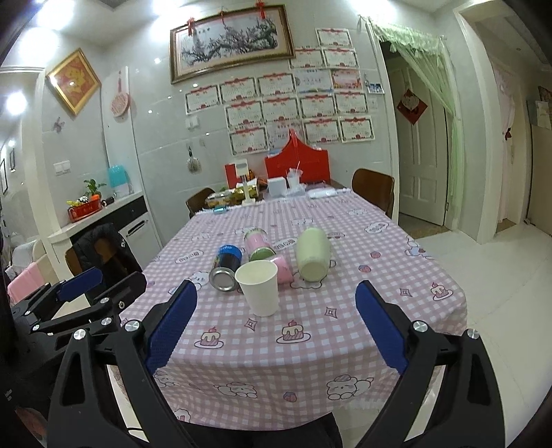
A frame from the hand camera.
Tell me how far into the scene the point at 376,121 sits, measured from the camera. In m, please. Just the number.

1.405

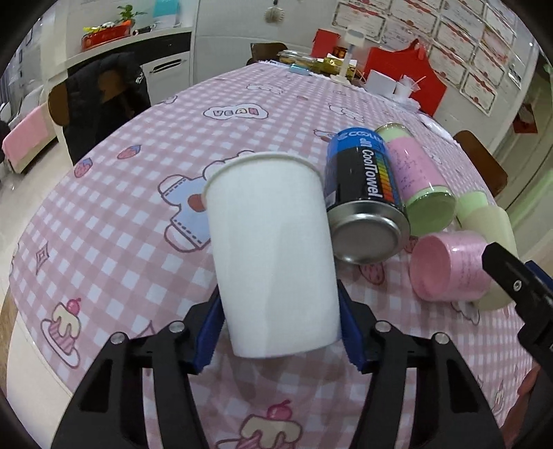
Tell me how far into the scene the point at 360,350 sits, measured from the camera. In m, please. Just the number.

0.066

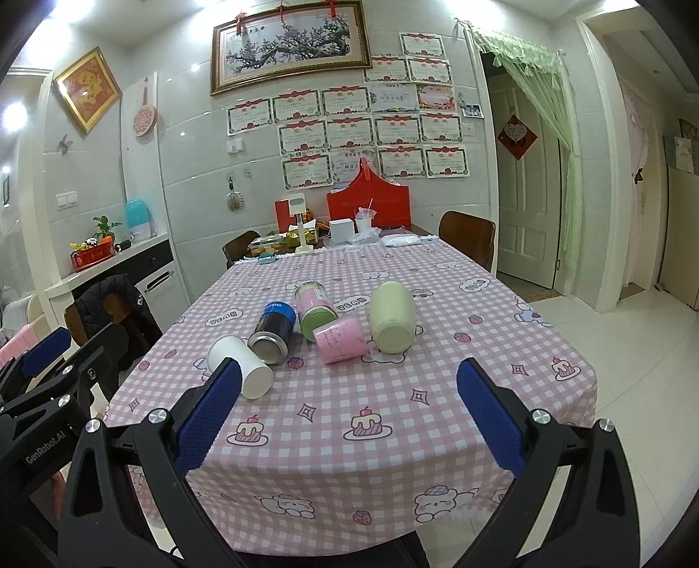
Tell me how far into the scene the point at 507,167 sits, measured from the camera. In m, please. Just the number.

2.020

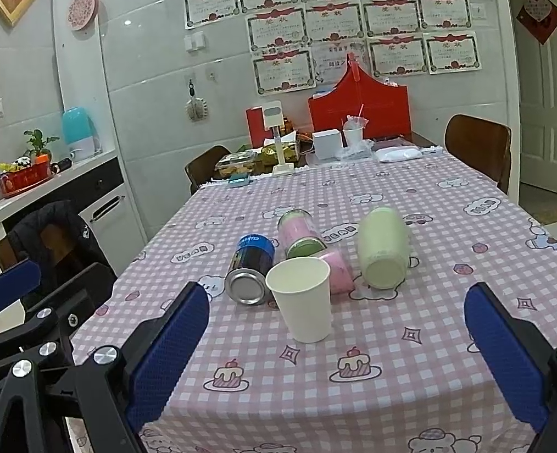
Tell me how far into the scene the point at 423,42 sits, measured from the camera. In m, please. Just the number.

1.310

